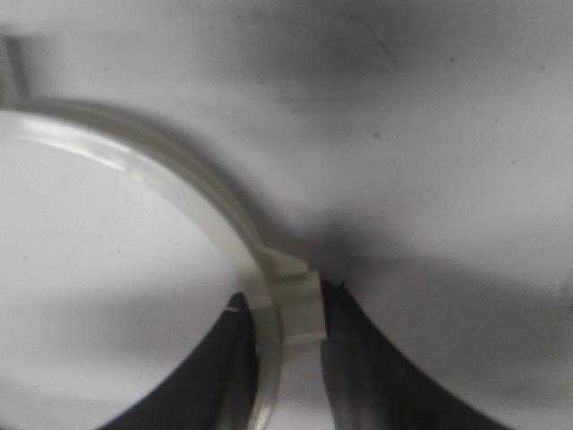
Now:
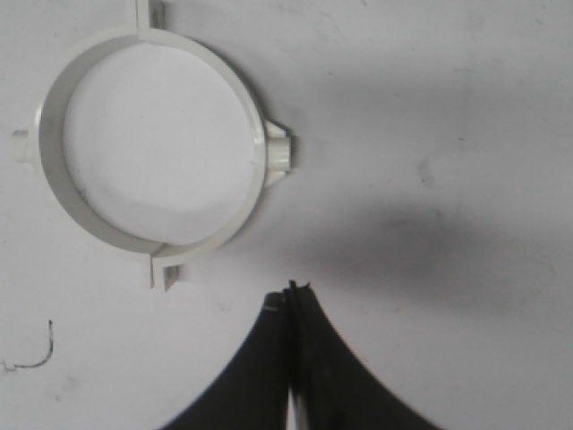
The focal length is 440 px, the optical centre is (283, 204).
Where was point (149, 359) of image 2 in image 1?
out of view
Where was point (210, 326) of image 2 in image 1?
out of view
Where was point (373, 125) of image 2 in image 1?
[491, 218]
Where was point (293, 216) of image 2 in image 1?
hidden
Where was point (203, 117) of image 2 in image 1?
[157, 240]
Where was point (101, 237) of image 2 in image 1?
out of view
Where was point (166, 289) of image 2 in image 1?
out of view
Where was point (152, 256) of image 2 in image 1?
out of view
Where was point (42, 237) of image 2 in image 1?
out of view
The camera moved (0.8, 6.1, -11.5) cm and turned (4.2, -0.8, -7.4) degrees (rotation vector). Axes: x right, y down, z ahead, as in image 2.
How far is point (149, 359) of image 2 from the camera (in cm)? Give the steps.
In image 1: out of view, so can't triangulate
Depth ~ 26.6 cm
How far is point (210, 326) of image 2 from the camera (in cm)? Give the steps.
In image 1: out of view, so can't triangulate
Depth ~ 25.9 cm
